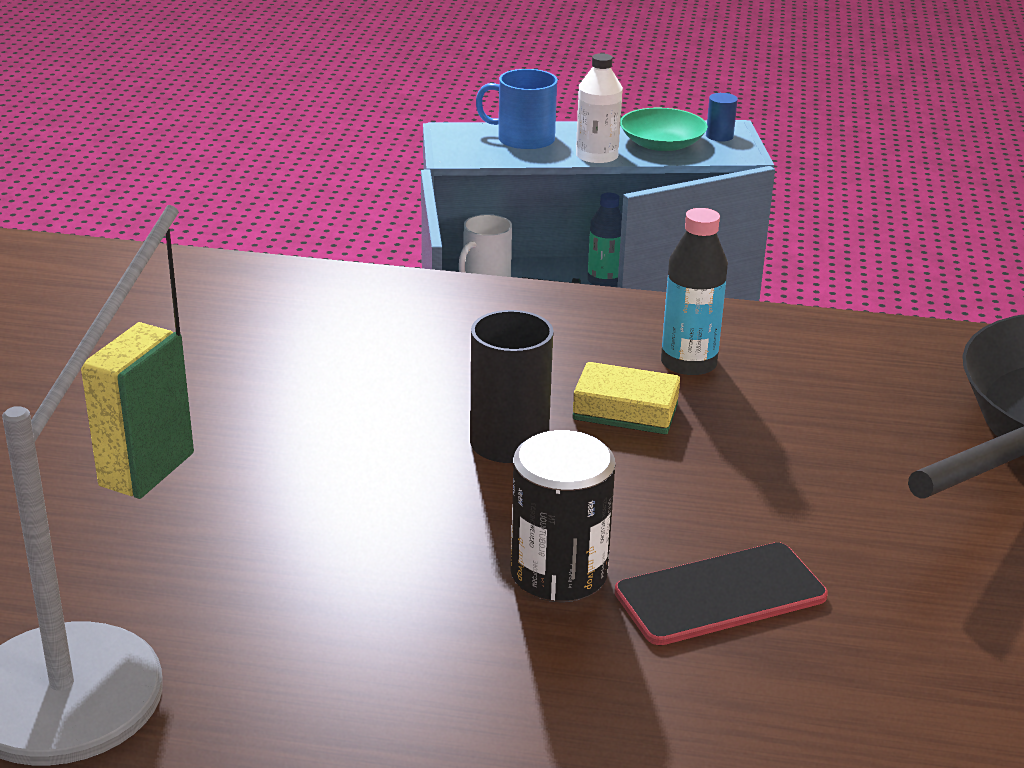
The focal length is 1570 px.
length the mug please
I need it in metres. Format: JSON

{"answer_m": 0.13}

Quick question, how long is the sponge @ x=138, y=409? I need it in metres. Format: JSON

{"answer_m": 0.12}

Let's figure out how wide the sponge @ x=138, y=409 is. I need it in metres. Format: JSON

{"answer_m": 0.07}

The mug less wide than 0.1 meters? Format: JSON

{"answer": true}

